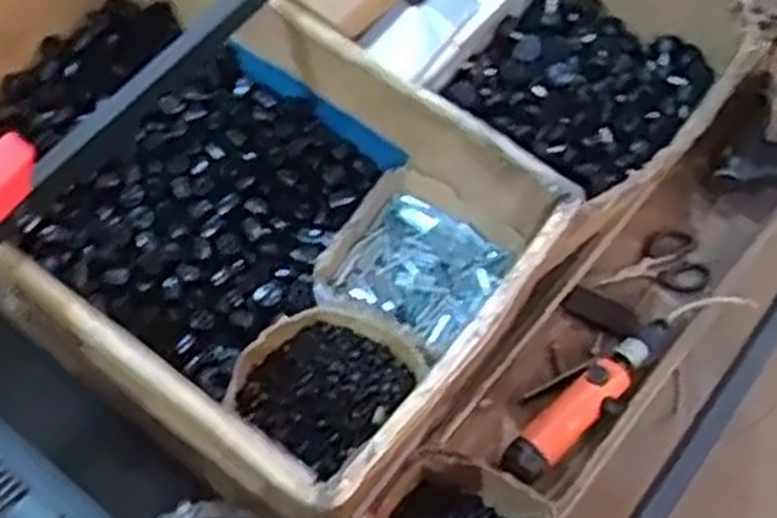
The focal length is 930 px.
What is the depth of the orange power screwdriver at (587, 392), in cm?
87.0
